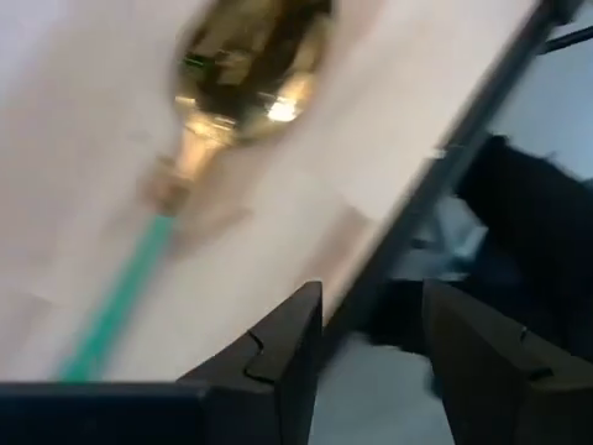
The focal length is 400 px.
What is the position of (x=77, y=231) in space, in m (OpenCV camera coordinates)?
(-0.070, 0.003, 0.135)

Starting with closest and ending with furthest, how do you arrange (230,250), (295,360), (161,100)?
(295,360) < (161,100) < (230,250)

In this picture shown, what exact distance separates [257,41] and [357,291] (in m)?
0.113

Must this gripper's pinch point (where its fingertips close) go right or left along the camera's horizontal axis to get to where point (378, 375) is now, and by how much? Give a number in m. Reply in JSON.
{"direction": "right", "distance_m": 0.023}

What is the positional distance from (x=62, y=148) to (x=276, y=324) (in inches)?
3.64

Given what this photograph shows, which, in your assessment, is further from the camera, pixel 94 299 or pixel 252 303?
pixel 252 303

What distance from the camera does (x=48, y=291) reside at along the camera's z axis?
0.449ft

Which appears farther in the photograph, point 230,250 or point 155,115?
point 230,250

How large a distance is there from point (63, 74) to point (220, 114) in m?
0.046

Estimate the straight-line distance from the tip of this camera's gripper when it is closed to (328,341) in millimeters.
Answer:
87

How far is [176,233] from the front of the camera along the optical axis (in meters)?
0.147

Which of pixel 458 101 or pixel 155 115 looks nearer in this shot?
pixel 155 115

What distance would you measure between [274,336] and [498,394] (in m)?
0.039

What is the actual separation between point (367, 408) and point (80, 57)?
205 mm

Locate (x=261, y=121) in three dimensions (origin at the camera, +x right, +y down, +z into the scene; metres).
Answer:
(-0.012, -0.037, 0.148)

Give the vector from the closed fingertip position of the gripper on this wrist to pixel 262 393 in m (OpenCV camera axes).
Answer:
(-0.026, 0.002, -0.055)

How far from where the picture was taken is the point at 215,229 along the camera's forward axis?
0.500 ft

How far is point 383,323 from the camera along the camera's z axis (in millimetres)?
196

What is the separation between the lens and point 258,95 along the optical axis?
0.144 meters

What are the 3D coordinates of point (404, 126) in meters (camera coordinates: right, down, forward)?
(0.047, -0.042, 0.171)

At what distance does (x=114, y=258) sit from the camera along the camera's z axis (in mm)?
141

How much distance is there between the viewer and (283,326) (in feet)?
0.254

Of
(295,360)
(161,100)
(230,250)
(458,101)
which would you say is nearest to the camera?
(295,360)

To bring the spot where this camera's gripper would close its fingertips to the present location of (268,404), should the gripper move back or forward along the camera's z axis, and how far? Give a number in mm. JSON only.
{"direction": "back", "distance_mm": 53}

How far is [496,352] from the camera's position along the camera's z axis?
63 mm

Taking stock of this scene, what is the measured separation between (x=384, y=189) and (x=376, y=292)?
0.049 metres

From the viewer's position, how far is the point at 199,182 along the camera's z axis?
0.477 feet
